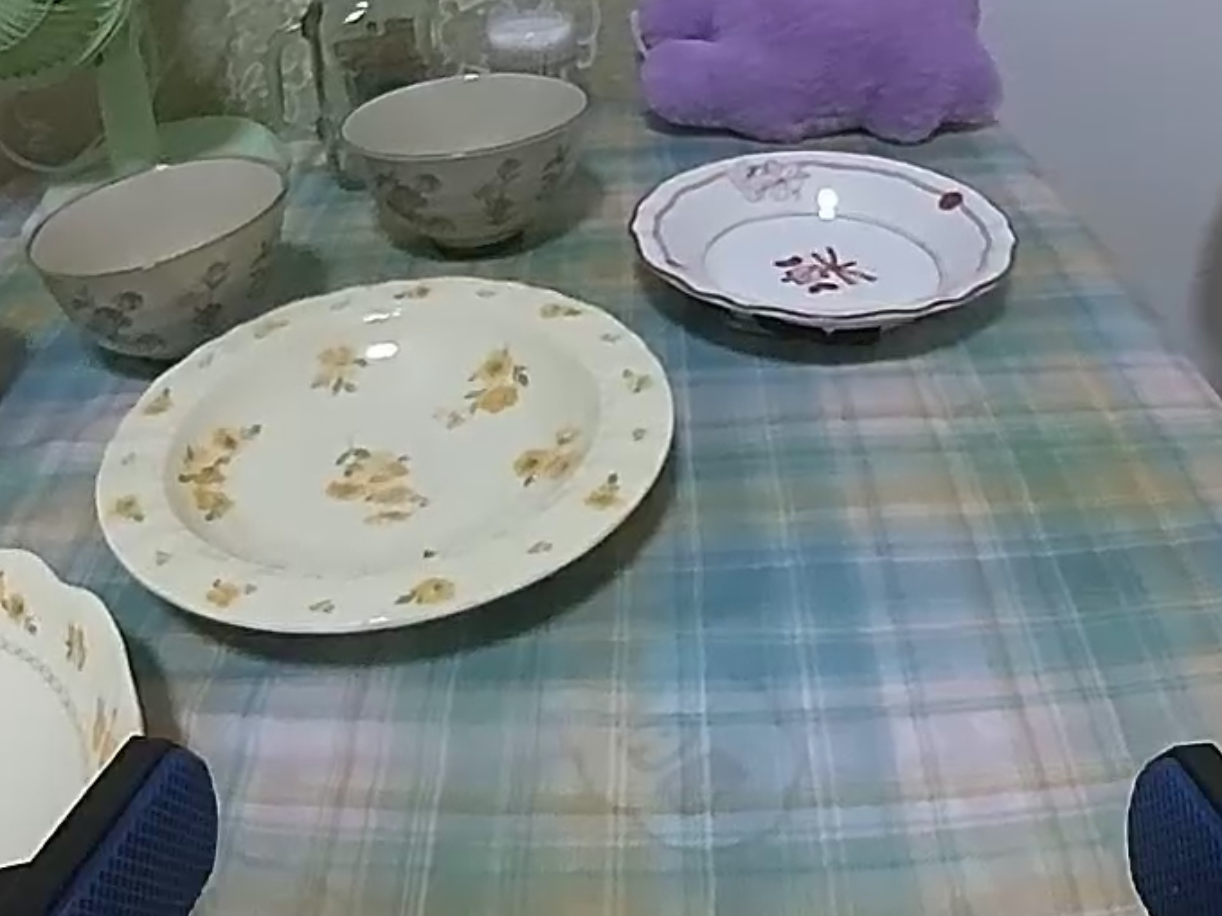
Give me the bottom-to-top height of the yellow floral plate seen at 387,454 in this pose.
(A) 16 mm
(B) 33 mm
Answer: (B)
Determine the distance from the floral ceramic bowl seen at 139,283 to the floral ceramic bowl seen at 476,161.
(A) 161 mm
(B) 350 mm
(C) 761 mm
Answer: (A)
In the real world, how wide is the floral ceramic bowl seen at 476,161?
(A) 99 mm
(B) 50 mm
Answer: (A)
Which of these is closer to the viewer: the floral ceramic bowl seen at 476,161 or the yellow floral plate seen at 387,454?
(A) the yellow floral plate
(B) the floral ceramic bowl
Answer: (A)
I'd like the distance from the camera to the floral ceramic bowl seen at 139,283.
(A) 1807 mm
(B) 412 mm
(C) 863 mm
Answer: (B)
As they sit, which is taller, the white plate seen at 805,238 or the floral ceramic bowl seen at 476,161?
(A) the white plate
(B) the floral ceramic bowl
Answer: (B)
